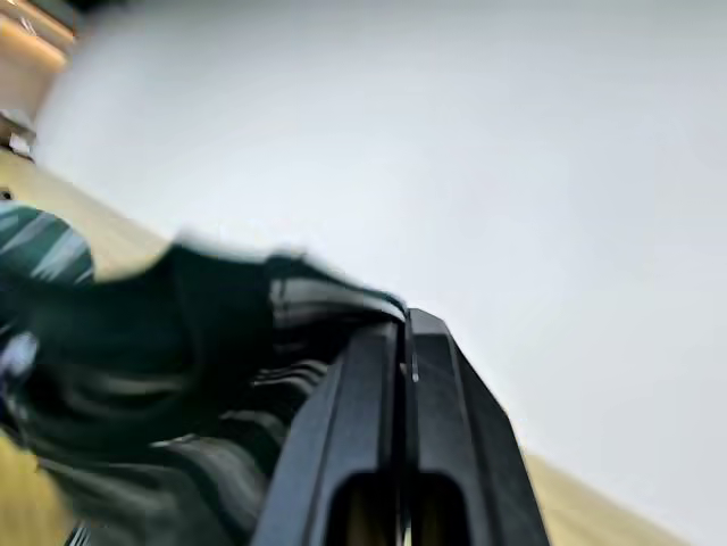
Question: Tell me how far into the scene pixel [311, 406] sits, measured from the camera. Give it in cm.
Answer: 6.2cm

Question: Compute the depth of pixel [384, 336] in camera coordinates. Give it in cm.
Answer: 7.6cm

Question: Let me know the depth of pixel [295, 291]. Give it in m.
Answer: 0.084m

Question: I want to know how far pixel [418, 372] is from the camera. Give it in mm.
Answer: 66mm

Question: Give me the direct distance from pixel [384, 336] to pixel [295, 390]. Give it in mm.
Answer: 32mm

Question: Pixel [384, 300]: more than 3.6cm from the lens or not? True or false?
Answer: True

